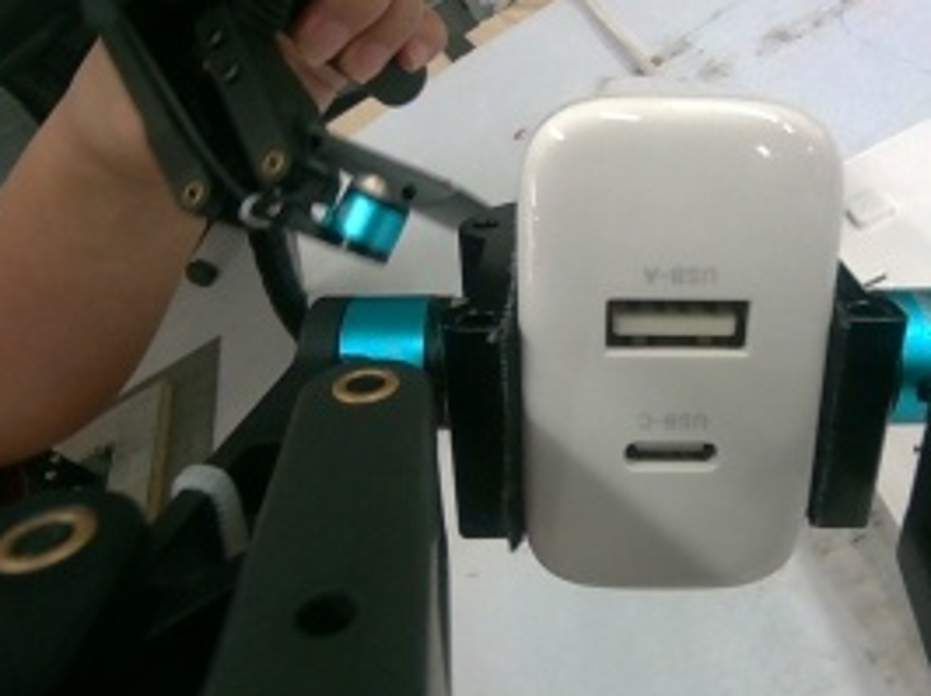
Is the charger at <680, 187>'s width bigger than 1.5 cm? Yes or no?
yes
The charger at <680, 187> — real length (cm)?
about 6.0 cm
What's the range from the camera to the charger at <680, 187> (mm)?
about 81 mm
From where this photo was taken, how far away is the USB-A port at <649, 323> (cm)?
about 8.6 cm
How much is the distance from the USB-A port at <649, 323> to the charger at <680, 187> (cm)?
about 1.6 cm
